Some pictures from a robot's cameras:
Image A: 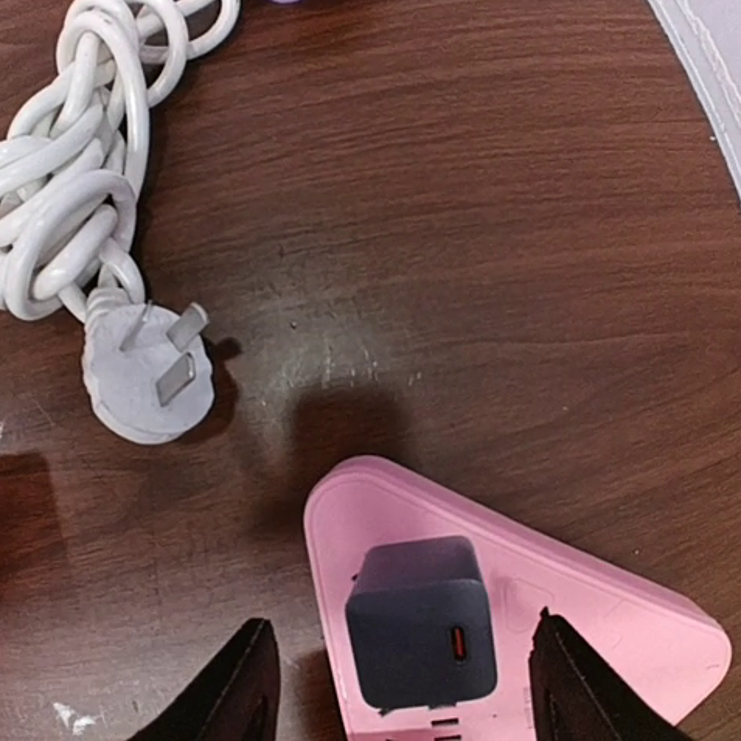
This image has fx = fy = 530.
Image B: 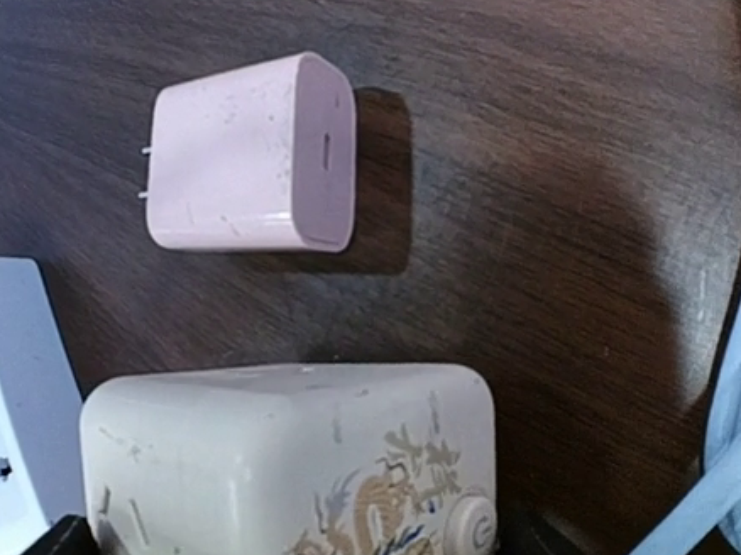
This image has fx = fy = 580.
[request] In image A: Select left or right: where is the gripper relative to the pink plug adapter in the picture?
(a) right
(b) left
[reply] (b) left
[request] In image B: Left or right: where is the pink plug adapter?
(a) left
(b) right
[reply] (a) left
